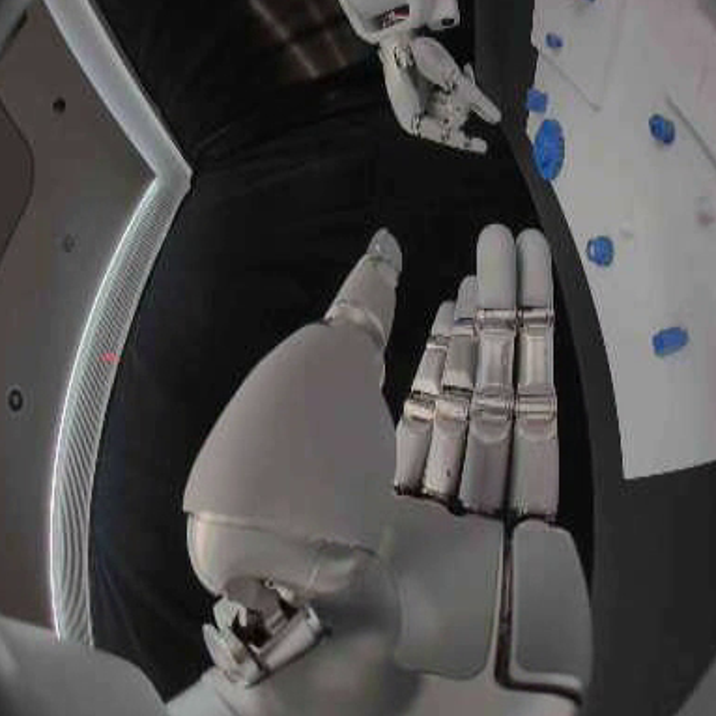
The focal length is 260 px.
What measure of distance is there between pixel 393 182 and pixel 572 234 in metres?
0.750

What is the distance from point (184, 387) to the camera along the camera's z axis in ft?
2.521

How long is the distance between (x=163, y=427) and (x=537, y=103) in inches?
45.11

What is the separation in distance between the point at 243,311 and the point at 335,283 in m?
0.331

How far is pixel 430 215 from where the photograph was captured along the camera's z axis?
73.5cm

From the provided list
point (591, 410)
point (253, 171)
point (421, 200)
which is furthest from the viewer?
point (253, 171)

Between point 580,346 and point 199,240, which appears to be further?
point 199,240

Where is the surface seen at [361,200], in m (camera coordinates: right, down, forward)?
(0.011, -0.446, 0.834)

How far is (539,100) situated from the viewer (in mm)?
198

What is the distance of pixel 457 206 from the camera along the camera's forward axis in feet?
2.372

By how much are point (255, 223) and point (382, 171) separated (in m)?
0.541

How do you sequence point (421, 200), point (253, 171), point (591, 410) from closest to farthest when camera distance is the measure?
point (591, 410) → point (421, 200) → point (253, 171)

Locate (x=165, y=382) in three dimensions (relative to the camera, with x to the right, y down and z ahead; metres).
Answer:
(-0.724, 0.077, 0.796)

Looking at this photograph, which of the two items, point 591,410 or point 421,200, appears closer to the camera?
point 591,410

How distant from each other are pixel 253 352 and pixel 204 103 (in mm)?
1275

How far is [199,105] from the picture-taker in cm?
99.1

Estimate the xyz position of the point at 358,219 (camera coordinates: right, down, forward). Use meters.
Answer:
(-0.002, -0.374, 0.808)

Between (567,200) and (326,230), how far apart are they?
2.442ft

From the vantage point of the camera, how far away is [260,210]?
97.0 cm

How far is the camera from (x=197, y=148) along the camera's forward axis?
119.9 centimetres

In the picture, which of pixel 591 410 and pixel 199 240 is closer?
pixel 591 410

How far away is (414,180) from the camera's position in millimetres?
806

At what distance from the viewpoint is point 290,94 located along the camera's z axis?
1.027 meters
